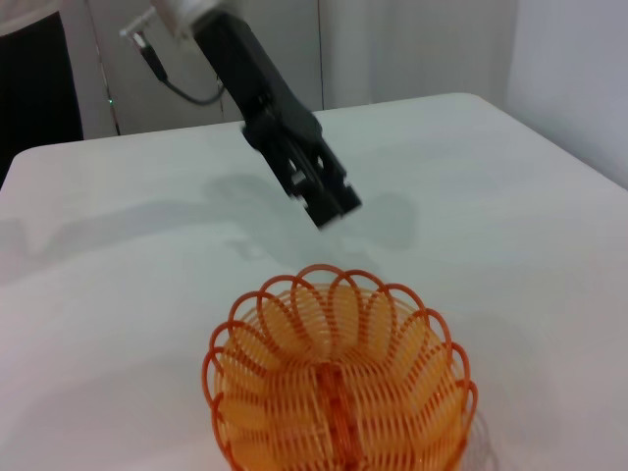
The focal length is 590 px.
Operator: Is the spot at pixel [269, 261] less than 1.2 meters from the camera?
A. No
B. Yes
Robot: B
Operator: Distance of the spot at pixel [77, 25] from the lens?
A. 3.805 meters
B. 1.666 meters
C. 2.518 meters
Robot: B
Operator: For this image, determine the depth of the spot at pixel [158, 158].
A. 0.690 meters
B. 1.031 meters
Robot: A
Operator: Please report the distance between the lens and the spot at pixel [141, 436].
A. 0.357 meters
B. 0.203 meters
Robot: A
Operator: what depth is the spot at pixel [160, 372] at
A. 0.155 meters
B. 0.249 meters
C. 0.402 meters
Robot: C
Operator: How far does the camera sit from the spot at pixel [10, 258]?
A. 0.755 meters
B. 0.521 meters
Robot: B
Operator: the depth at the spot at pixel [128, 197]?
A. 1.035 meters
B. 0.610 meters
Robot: B
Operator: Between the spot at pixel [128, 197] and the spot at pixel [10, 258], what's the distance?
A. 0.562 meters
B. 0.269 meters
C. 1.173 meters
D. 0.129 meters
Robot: D
